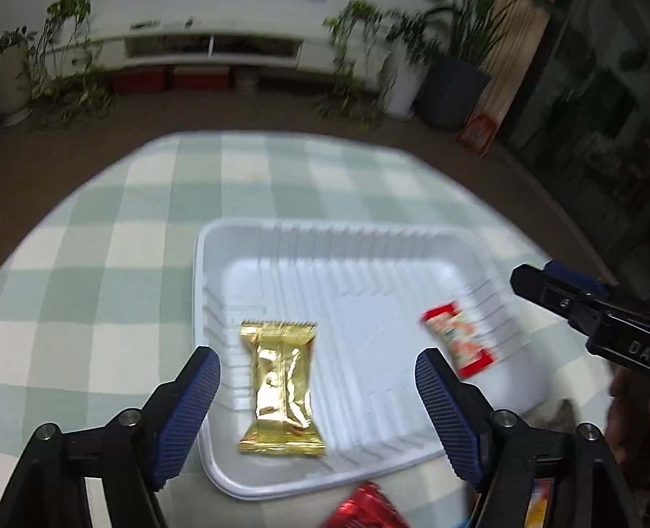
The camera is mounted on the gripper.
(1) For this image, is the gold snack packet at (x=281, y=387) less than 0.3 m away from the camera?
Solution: Yes
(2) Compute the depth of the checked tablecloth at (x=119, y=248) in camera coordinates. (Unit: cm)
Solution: I'd estimate 24.9 cm.
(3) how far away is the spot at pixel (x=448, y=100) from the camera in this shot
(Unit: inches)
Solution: Roughly 73.7 in from the viewpoint.
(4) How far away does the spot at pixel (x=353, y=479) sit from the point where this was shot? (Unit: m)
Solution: Estimated at 0.156 m.
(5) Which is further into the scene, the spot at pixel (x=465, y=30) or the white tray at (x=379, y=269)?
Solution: The spot at pixel (x=465, y=30) is more distant.
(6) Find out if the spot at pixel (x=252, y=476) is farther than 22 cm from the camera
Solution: No
